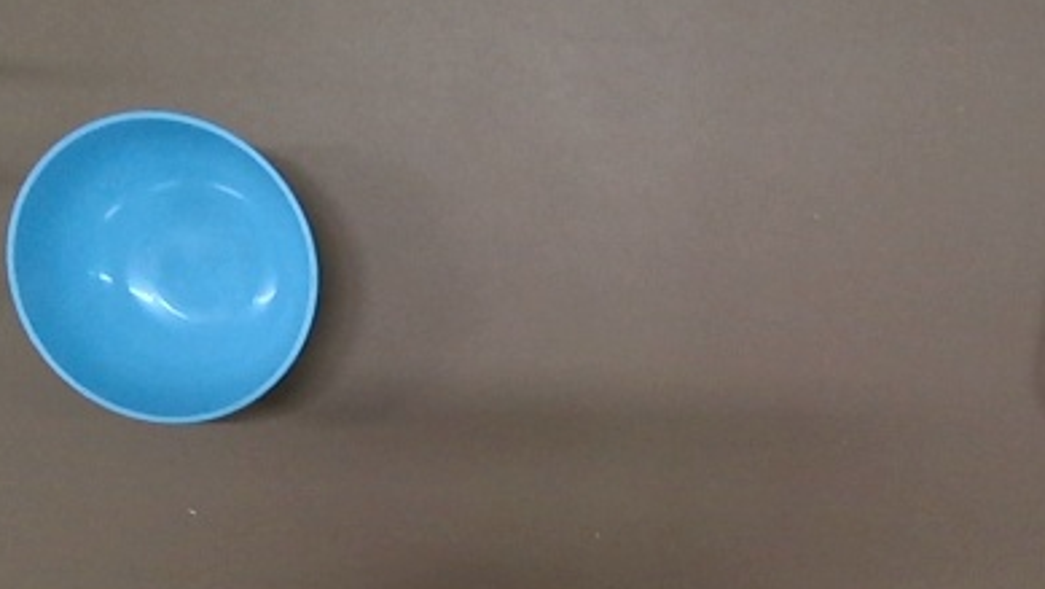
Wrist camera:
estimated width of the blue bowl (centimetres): 13
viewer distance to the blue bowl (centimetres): 49
